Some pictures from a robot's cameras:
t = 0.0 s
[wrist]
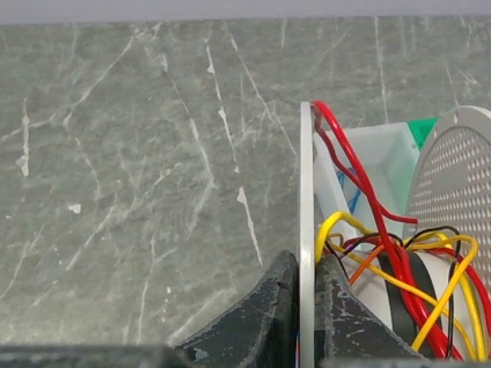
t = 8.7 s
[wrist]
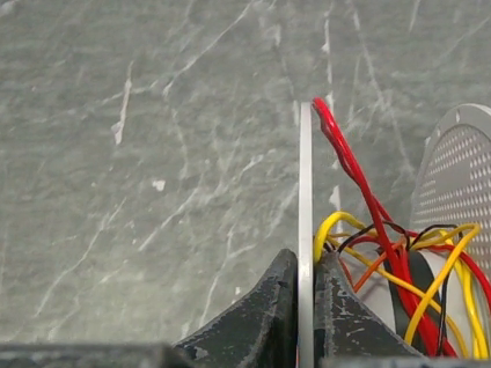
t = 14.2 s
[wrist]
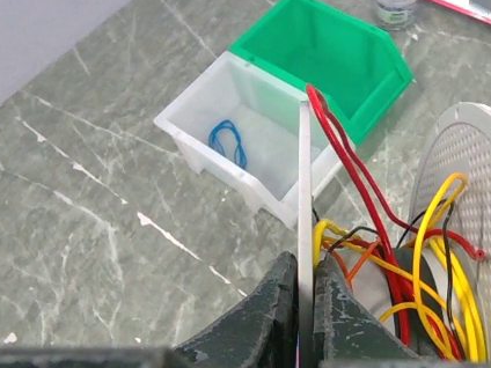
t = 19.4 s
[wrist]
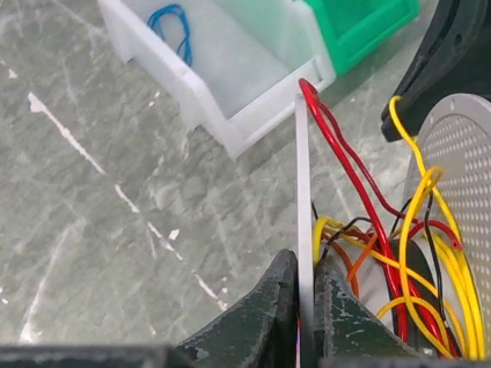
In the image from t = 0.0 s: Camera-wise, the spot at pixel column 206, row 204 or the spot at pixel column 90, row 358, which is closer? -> The spot at pixel column 90, row 358
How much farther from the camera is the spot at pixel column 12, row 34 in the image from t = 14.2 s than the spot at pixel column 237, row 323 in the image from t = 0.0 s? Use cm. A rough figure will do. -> 60 cm
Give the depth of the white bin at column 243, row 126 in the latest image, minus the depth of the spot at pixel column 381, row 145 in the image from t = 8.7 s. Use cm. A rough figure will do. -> -13 cm
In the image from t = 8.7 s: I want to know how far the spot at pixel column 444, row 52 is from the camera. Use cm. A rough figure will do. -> Approx. 58 cm
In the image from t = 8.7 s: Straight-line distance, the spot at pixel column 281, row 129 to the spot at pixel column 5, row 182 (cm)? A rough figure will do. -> Approx. 28 cm
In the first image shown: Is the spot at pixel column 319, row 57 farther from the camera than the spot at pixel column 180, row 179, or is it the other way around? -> The spot at pixel column 319, row 57
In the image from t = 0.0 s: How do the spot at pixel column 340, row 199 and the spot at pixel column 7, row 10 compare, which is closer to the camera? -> The spot at pixel column 340, row 199
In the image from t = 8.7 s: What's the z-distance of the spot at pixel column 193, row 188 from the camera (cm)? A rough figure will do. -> Approx. 52 cm
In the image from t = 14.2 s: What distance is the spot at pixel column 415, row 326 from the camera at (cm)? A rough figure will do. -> Approx. 17 cm
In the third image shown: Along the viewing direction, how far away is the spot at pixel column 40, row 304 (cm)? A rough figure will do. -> Approx. 57 cm
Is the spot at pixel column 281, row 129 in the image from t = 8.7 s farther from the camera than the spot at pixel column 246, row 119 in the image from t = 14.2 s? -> No
